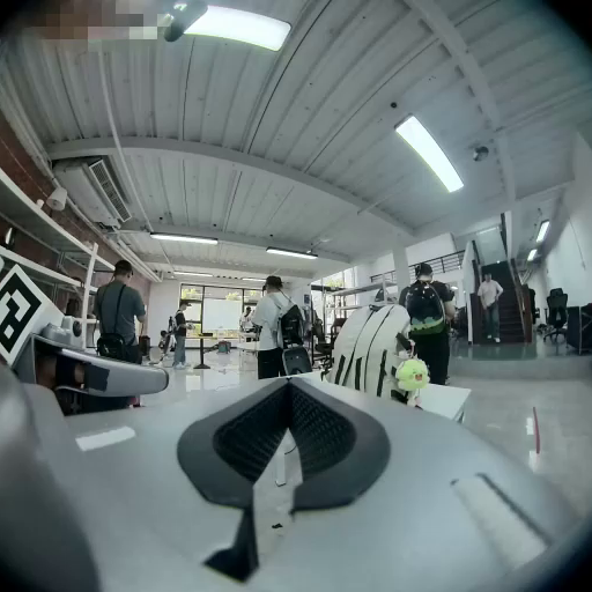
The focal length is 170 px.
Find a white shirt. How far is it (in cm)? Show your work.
Location: (267, 311)
Edge pixels: (260, 349), (277, 293)
Size in pixels = sqrt((277 - 260)^2 + (349 - 293)^2) = 59 px
Physical size ≈ 64.6 cm
Distance from the camera = focal length * physical size / size in pixels = 170 * 64.6 / 59 = 186.1 cm
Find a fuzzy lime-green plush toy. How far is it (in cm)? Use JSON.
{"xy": [412, 375], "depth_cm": 42.7}
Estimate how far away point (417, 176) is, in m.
1.73
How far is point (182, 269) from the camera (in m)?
4.44
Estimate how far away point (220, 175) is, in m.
1.85
